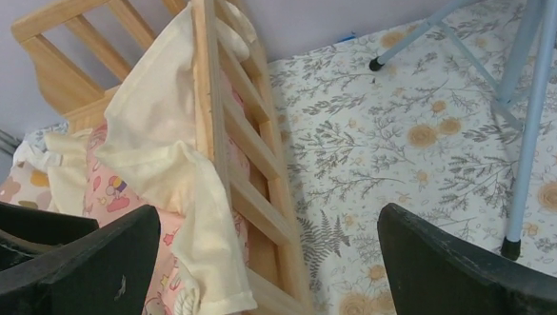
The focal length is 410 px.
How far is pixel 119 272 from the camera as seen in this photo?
0.360 ft

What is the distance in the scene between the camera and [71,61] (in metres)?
0.674

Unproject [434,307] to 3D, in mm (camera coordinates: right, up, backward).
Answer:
(38, -37, -100)

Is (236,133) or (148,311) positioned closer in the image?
(148,311)

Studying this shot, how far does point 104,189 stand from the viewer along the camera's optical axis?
48.5 centimetres

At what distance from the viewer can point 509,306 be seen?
0.225 ft

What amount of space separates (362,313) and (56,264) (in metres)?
0.477

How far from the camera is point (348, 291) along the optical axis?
1.727 feet

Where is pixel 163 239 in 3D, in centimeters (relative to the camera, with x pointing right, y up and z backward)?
(-9.0, -6.4, -31.9)

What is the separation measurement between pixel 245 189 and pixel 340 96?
377 mm

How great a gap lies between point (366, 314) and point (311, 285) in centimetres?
7.9

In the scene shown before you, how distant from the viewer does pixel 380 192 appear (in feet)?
1.905

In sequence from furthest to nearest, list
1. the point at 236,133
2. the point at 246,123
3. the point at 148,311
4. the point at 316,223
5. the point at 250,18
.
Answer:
1. the point at 250,18
2. the point at 316,223
3. the point at 246,123
4. the point at 236,133
5. the point at 148,311

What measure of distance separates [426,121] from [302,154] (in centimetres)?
19.2

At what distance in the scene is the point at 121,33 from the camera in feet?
2.108

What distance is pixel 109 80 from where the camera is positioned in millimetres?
714

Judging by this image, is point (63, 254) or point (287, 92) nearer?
point (63, 254)

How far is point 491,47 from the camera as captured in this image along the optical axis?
636mm

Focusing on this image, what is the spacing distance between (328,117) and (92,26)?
39.6 centimetres

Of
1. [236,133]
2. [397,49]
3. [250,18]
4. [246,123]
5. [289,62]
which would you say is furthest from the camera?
[289,62]

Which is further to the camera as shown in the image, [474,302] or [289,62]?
[289,62]

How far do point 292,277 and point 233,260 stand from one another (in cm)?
17.0

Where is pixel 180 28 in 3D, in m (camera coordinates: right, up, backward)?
(-0.092, 0.120, -0.383)
